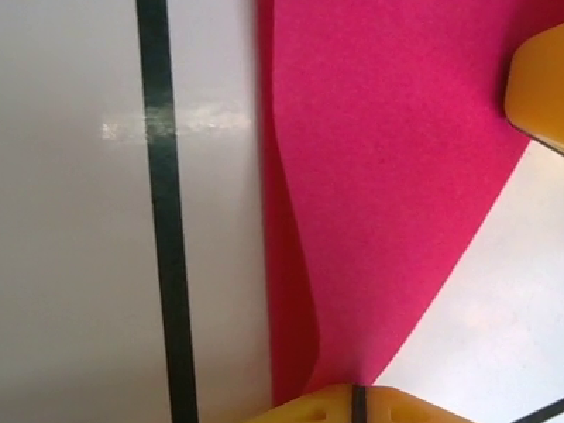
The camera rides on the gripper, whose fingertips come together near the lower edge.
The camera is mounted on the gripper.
What is the two-direction offset between the gripper axis and the pink sheet at pixel <389, 137>? Measure in m. Leave out the unit. Count right and down as positive.
(0.005, -0.042)
From where this photo was taken, how far away is the pink sheet at pixel <389, 137>? Measure in m. Leave out the unit.
0.094
